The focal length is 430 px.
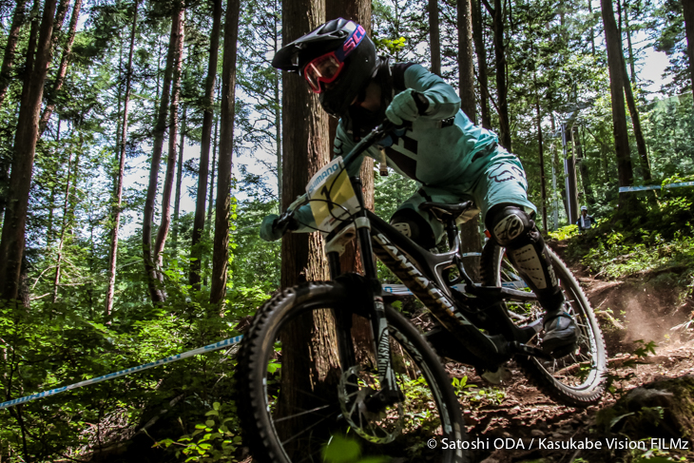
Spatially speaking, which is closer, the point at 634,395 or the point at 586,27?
the point at 634,395

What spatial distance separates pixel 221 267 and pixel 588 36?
31.8 metres

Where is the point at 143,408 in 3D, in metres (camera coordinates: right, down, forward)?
(-1.69, 1.47, 3.61)

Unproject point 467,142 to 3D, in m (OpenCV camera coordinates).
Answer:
(0.71, -0.53, 2.57)

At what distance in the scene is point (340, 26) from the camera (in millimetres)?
2238

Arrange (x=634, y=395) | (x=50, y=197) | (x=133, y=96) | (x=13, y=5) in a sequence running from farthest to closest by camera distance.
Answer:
(x=133, y=96), (x=50, y=197), (x=13, y=5), (x=634, y=395)

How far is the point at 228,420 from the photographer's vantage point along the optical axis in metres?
2.79

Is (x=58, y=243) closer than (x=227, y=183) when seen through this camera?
No

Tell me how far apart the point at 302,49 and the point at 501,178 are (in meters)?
1.30

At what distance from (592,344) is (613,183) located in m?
28.3

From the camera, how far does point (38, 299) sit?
13.2m

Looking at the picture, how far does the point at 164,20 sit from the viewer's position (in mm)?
20641

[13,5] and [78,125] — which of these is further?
[78,125]

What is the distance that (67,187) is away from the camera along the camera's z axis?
1494 cm

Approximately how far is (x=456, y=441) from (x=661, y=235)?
7.57 metres

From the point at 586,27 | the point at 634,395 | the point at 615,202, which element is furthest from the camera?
the point at 586,27

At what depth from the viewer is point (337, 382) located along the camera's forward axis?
2312 mm

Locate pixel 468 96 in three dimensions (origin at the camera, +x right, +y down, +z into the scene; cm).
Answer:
(224, -250, 805)

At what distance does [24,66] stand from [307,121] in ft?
46.2

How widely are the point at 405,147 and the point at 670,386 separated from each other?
1.82 m

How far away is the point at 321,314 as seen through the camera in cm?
258

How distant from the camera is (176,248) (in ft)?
71.7

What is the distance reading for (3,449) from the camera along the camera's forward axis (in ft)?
11.8
